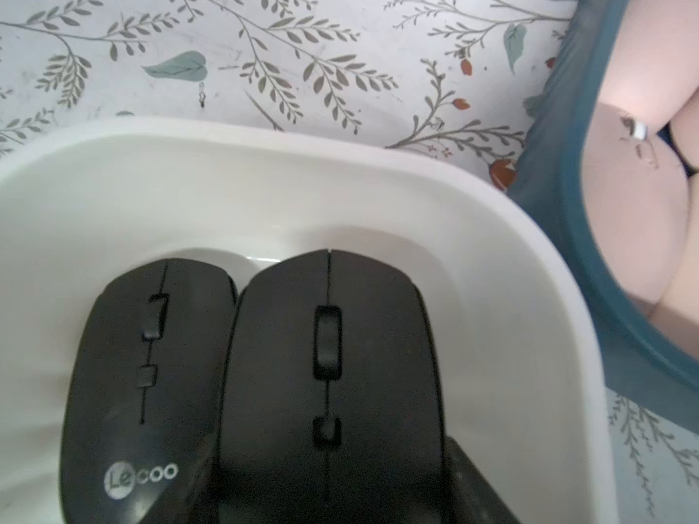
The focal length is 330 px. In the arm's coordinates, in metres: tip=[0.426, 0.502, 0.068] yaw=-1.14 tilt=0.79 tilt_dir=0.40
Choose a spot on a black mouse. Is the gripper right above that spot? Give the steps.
Black mouse: at (330, 370)
Spot straight below the gripper: (332, 458)
Gap right in the picture ~ -0.002 m
Gap up in the picture ~ 0.023 m
Picture right, in the arm's axes = (cos(yaw), sin(yaw)) = (cos(-1.14), sin(-1.14)) = (0.418, -0.909)
Picture up, in the arm's axes = (-sin(yaw), cos(yaw)) = (0.909, 0.418)
Move = gap right * picture right + gap up * picture up = -0.002 * (0.418, -0.909) + 0.023 * (0.909, 0.418) = (0.020, 0.011) m
New position = tip + move = (0.426, 0.502) + (0.020, 0.011) = (0.446, 0.513) m
Length of the move = sqrt(0.020**2 + 0.011**2) = 0.023 m
Lined up (within 0.02 m)? 0.023 >= 0.02, so no
